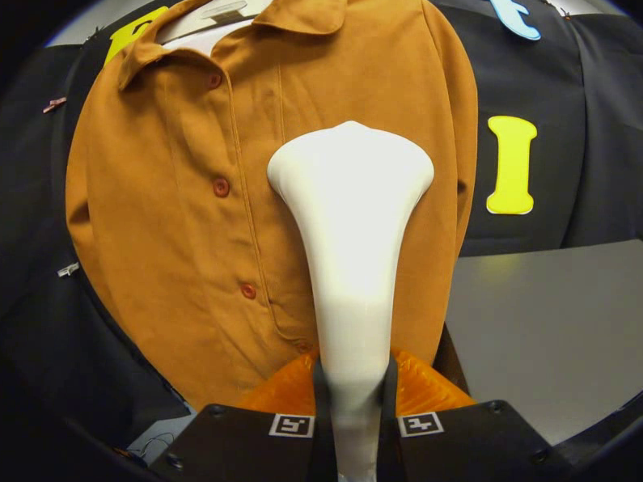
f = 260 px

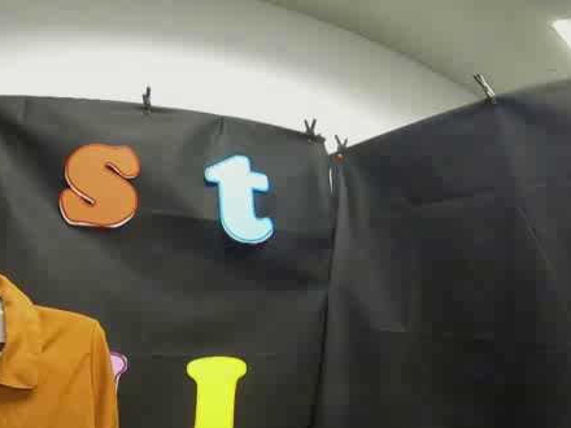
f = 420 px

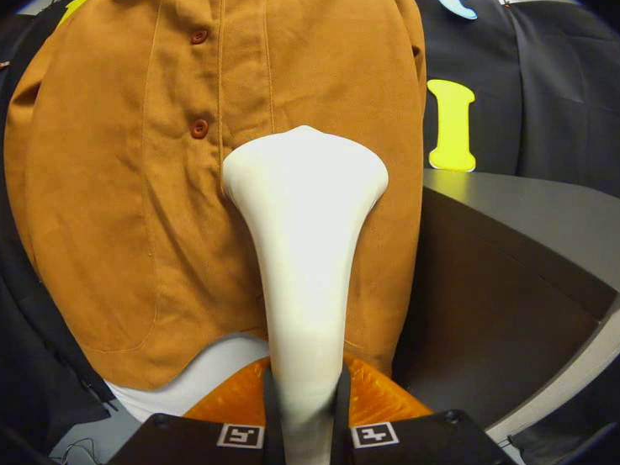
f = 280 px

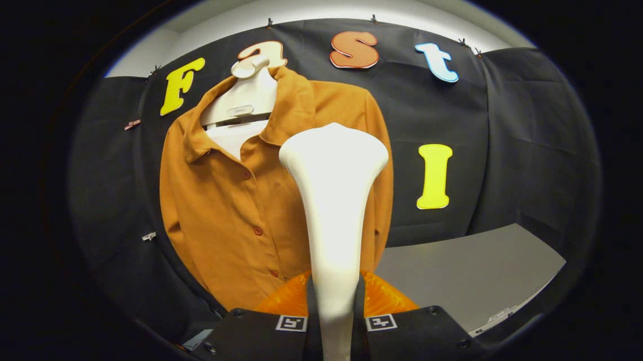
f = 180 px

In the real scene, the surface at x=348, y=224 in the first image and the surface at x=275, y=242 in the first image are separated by 9 centimetres, point to point.
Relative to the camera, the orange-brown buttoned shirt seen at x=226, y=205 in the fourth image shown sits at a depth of 26 centimetres.
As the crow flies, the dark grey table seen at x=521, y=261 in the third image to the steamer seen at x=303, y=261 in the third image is 10 centimetres.
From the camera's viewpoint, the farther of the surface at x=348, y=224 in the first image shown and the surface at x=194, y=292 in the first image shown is the surface at x=194, y=292 in the first image shown.
